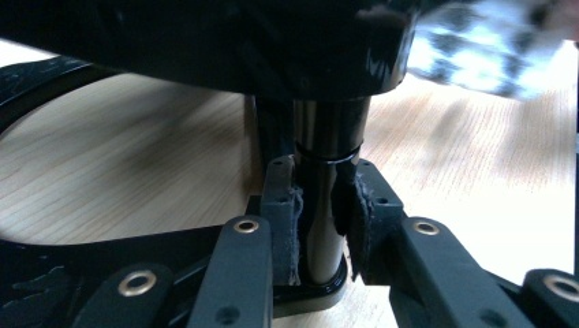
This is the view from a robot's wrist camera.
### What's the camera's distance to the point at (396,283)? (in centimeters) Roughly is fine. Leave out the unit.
7

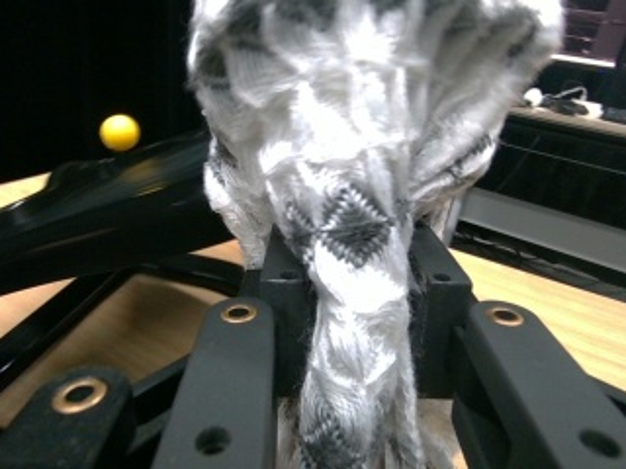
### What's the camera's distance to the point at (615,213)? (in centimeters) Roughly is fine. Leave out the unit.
152

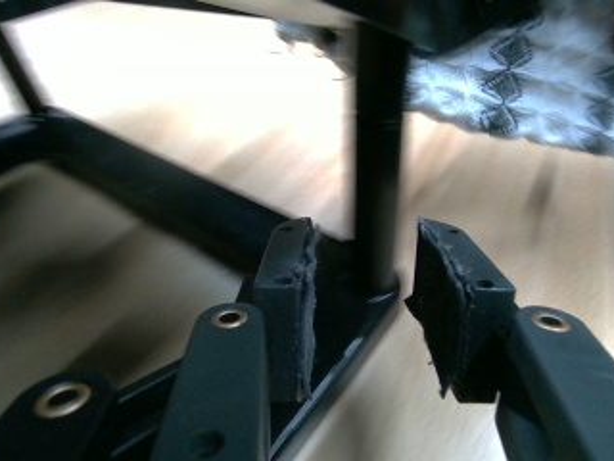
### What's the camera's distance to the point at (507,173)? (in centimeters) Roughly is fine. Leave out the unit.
21

